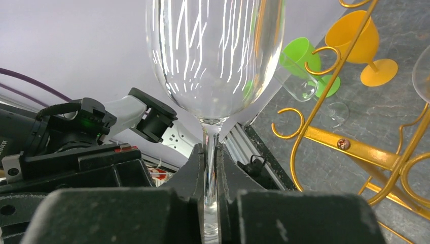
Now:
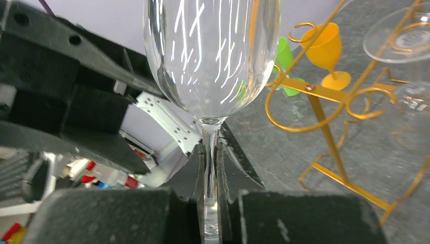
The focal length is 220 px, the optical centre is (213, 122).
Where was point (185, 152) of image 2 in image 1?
hidden
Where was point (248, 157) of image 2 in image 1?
[288, 174]
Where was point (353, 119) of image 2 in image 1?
[409, 119]
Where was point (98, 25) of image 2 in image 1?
[114, 68]
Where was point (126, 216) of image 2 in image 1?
on the gripper
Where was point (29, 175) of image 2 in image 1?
hidden
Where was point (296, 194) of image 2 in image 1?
on the gripper
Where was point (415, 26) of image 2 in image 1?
out of view
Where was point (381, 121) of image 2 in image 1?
out of view
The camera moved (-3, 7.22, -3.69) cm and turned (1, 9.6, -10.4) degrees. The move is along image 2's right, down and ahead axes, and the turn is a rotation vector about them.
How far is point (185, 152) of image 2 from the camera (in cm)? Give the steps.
In image 1: hidden, so can't triangulate
Depth by eye ~ 56.2 cm
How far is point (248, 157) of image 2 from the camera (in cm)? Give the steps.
In image 1: (288, 174)
Lens distortion: small
With the camera's turn undone = (288, 174) rotated by (-1, -9.6, 10.4) degrees = (239, 185)
Shift in y = 185 - 157 = 28 px
Pixels from centre = 185 - 122 = 63 px
Depth = (focal length * move down - pixels from centre * move ahead) / shift = (220 * 7.22 - 63 * (-3.69)) / 28 = (1588.4 - (-232.47)) / 28 = 1820.87 / 28 = 65.0 cm
